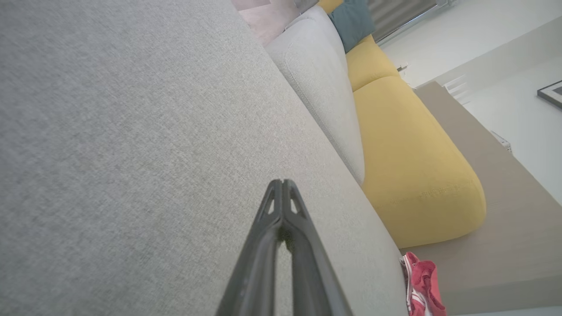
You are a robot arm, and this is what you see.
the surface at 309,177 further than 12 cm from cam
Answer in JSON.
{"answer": true}

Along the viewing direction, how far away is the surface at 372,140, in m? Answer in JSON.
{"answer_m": 1.039}

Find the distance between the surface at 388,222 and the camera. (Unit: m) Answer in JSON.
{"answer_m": 0.795}

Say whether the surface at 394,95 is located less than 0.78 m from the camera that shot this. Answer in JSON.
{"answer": false}

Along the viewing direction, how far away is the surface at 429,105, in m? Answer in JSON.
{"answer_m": 1.496}

